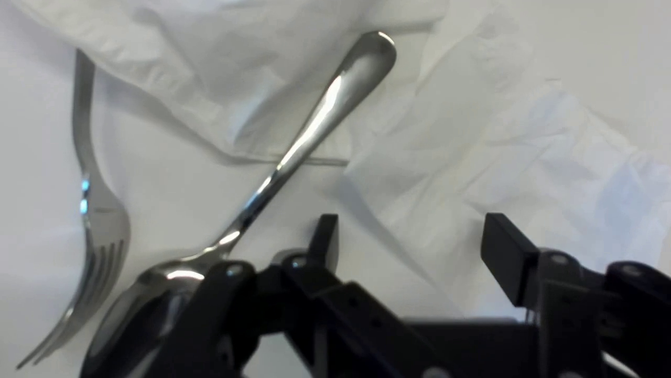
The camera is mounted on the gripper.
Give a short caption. Metal cutlery and white cloth below a black gripper
the depth at point [5, 271] in mm? Answer in JSON. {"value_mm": 143}
From where this photo was taken, how far away is the fork seen at [101, 205] in mm? Answer in JSON. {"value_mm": 147}
what is distance between the fork seen at [101, 205] and the spoon seen at [310, 136]
Report lengths in mm. Answer in JSON. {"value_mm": 85}
Please compare point [62, 20] and the spoon seen at [310, 136] and say which is nearer to the camera. Answer in JSON. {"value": "point [62, 20]"}
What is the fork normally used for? It is used for picking up and eating food.
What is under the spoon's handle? White cloth is under the spoon's handle.
